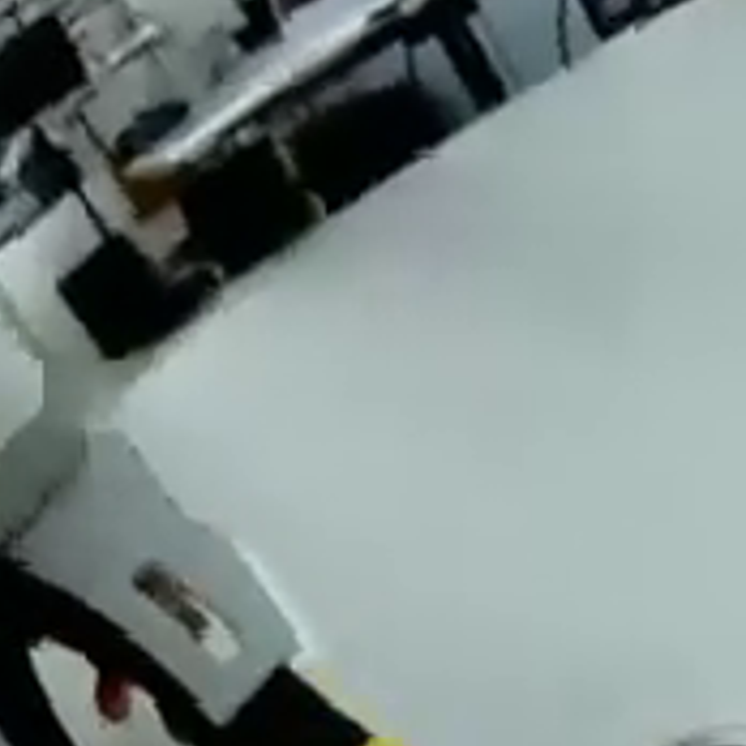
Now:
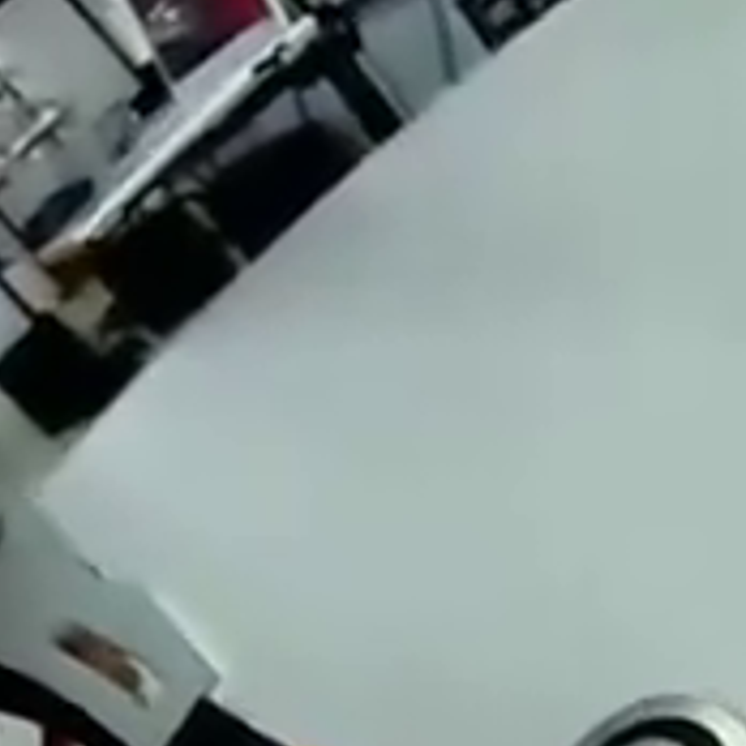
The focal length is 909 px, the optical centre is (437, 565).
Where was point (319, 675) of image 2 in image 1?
[391, 652]
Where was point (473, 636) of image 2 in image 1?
[551, 632]
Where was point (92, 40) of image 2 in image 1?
out of view
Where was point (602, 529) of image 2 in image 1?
[696, 546]
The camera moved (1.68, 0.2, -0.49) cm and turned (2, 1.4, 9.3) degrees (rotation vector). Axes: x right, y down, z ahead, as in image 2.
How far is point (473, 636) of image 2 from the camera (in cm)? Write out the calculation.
In image 1: (551, 632)
Lens distortion: small
Without the rotation = (551, 632) rotated by (-2, -1.4, -9.3) degrees = (541, 646)
Disparity in x = 541 - 473 = 68 px
Pixels from centre = 541 - 437 = 104 px
Depth = (focal length * move right - pixels from centre * move ahead) / disparity = (909 * 1.68 - 104 * (-0.49)) / 68 = (1527.12 - (-50.96)) / 68 = 1578.08 / 68 = 23.2 cm
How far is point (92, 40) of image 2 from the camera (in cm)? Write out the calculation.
In image 1: out of view, so can't triangulate
Depth: about 437.9 cm
